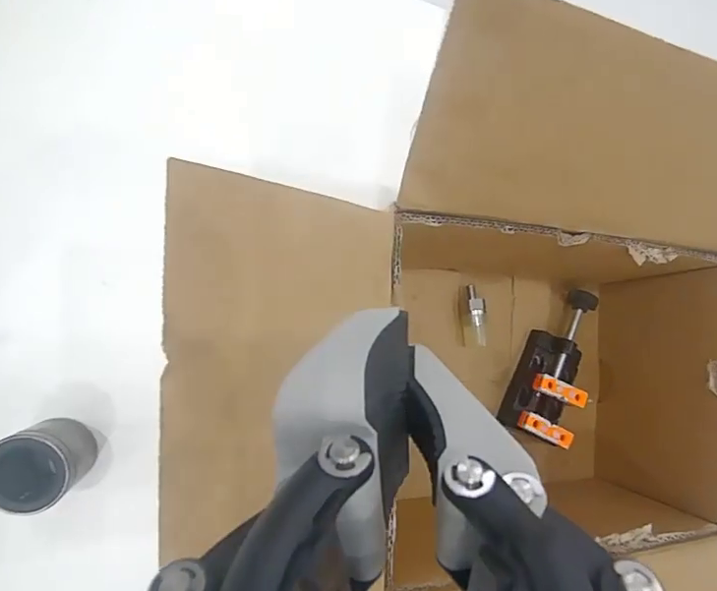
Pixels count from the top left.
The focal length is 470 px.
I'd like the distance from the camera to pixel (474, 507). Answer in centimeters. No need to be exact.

8 centimeters

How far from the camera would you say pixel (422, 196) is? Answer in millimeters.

274 millimeters

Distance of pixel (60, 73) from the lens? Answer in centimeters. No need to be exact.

39 centimeters

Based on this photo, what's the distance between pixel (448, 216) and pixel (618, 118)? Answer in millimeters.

106 millimeters

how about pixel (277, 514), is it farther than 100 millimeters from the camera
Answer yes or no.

No

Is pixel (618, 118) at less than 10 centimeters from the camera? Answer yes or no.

No

